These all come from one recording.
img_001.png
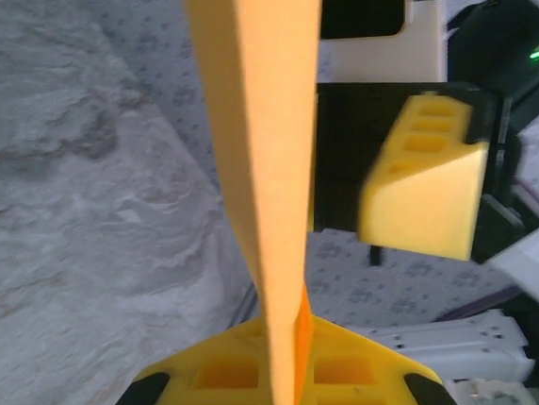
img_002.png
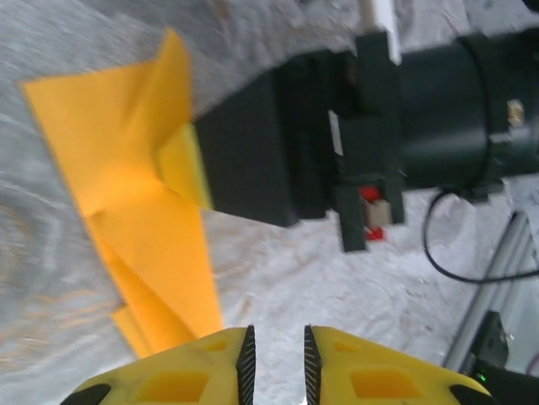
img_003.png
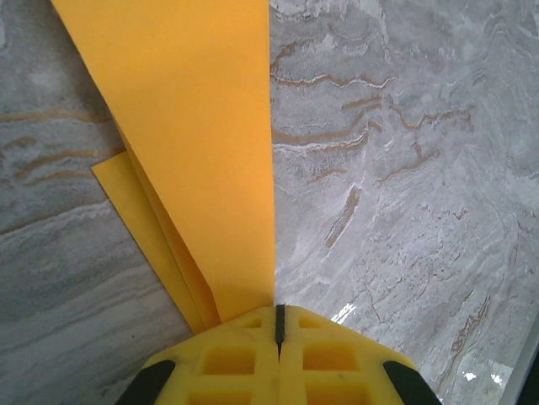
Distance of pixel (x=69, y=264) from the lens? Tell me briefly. Roughly 2.5 inches.
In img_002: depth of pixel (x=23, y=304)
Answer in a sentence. It's roughly 5.5 inches from the lens.
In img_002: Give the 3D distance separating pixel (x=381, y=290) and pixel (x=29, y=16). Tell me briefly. roughly 10.8 inches
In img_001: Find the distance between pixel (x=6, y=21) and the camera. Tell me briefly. Roughly 18.3 inches from the viewpoint.
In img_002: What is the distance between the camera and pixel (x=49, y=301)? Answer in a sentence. I'd say 5.7 inches.
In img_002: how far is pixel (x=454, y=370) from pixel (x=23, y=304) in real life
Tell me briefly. Straight line: 15.1 inches.
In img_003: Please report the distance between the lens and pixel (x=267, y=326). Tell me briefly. Roughly 3.0 inches.
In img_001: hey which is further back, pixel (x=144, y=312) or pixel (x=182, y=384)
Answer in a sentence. Pixel (x=144, y=312) is the farther one.
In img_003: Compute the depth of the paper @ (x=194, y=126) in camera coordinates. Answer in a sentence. I'd estimate 2.9 inches.
